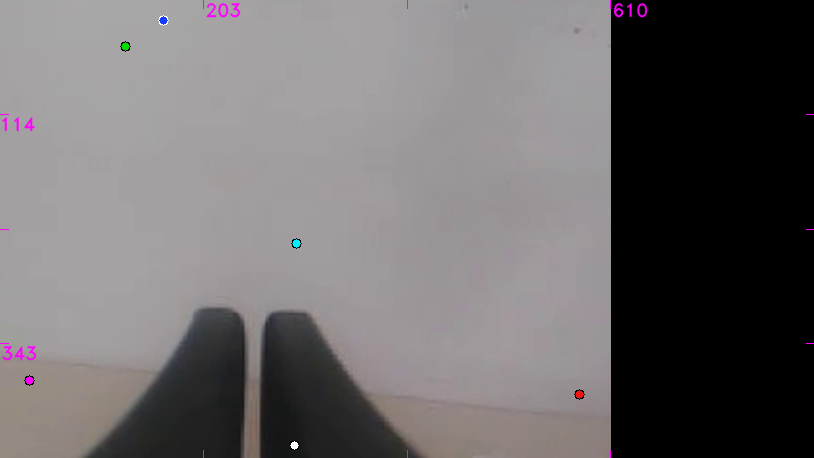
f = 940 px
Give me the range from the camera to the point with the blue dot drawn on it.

25.2 in.

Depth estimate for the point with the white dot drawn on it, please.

3.3 in.

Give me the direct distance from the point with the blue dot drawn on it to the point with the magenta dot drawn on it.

11.3 in.

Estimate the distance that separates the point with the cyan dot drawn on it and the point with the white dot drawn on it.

23.8 in.

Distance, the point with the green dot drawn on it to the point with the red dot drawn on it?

16.2 in.

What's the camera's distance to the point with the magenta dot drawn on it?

27.8 in.

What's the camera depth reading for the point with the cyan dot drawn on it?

27.1 in.

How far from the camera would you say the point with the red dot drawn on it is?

27.8 in.

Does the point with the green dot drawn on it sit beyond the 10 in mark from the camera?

Yes.

